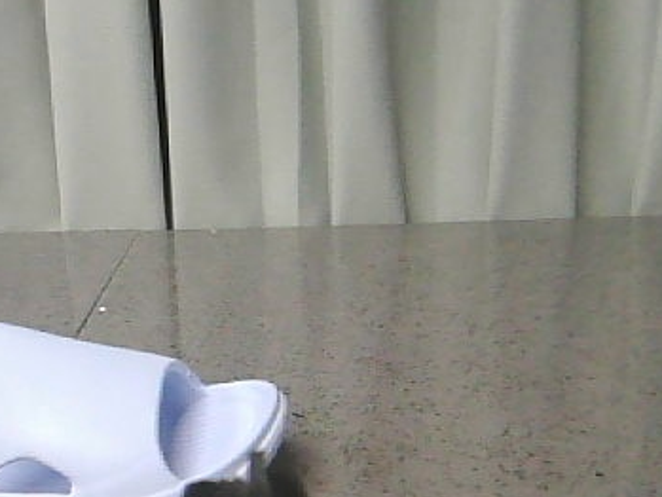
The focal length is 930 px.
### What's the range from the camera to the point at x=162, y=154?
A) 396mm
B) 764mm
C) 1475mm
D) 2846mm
B

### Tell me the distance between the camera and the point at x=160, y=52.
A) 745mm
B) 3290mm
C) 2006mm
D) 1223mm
A

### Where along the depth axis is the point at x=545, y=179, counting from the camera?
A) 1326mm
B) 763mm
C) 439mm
B

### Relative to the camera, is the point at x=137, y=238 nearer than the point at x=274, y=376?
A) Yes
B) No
B

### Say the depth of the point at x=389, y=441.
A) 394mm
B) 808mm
A

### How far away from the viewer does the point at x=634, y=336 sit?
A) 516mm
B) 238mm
A

